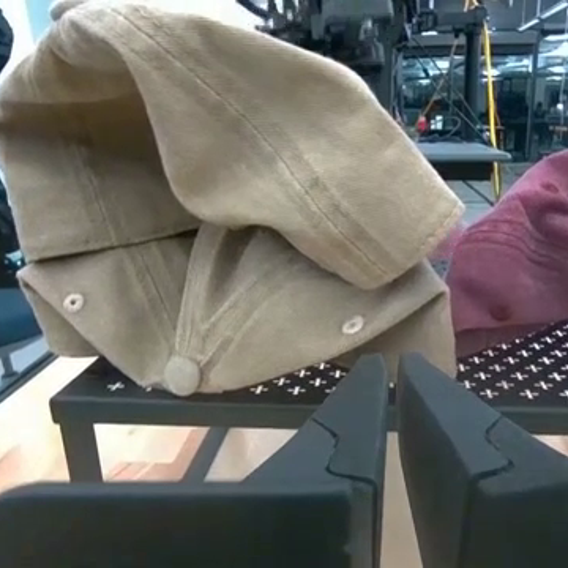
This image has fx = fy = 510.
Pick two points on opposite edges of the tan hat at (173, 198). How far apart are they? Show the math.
Actual span: about 19.0 cm
Edge pixels: (8, 190), (460, 213)
Span in pixels = sqrt((460 - 8)^2 + (213 - 190)^2) = 453 px
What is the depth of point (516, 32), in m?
4.035
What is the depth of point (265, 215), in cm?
18.7
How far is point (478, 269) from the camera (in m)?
0.268
